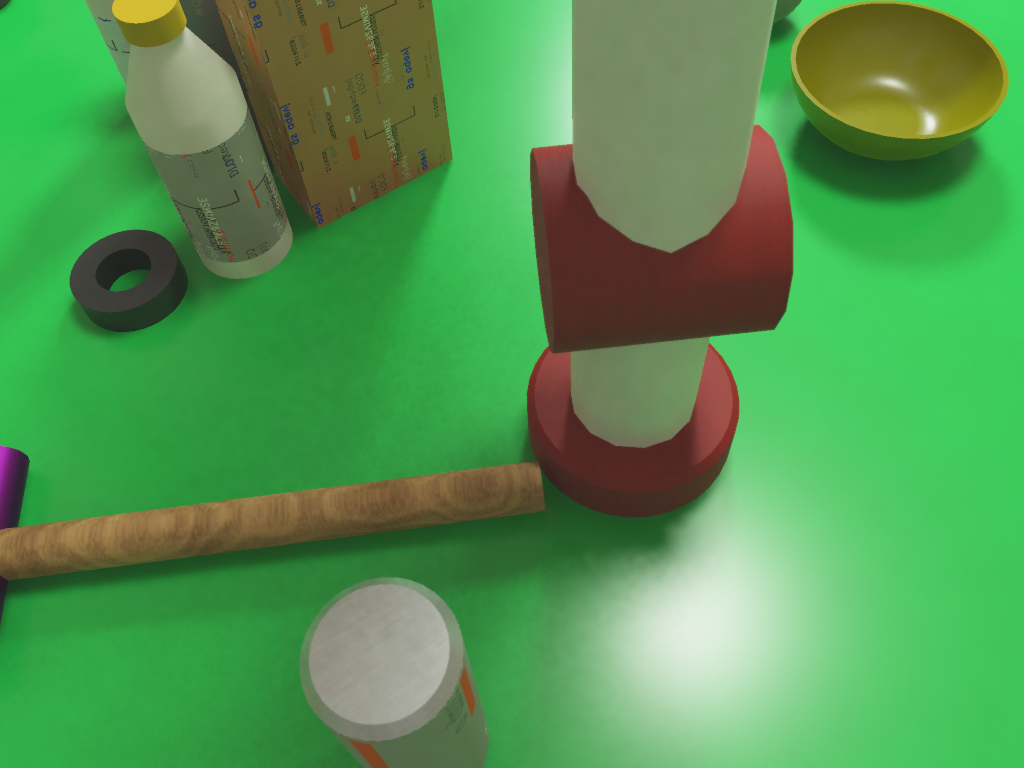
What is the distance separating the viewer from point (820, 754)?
0.402 meters

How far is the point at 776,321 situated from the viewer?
0.357m

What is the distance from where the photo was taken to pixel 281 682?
1.408 ft

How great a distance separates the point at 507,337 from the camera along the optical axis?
52.8 centimetres

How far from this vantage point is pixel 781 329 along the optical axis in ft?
1.715

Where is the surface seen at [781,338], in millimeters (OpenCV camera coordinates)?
(149, -25, 520)

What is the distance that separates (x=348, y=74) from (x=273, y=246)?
0.110 m

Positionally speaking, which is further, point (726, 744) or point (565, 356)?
point (565, 356)

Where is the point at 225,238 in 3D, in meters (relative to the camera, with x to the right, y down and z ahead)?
(-0.162, -0.082, 0.530)

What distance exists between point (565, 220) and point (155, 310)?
305 millimetres

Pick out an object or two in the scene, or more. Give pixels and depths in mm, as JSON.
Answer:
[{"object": "bowl", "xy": [896, 78], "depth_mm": 618}, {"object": "can", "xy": [394, 678], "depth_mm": 294}]

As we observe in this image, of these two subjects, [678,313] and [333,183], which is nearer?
[678,313]

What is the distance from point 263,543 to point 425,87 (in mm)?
277

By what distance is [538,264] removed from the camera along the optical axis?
15.59 inches

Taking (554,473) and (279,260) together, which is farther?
(279,260)

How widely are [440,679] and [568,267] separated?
0.145 meters

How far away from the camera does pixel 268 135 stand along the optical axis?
22.09 inches

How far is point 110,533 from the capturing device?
44.6 centimetres
